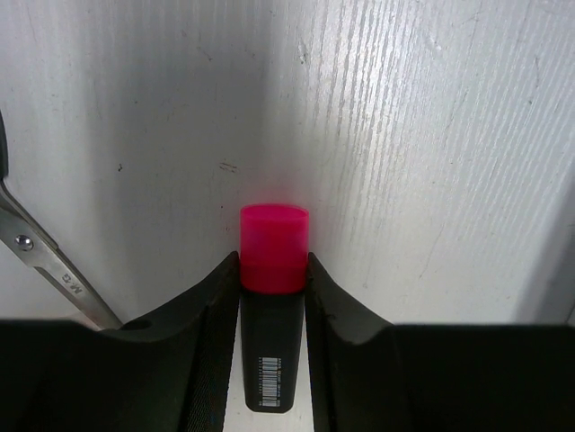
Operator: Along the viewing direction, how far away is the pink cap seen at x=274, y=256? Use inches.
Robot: 5.0in.
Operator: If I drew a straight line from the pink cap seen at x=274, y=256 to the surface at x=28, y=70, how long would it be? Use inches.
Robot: 4.2in.
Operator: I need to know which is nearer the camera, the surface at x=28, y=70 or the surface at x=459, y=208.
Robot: The surface at x=28, y=70.
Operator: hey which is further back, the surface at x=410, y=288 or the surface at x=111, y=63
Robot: The surface at x=410, y=288.
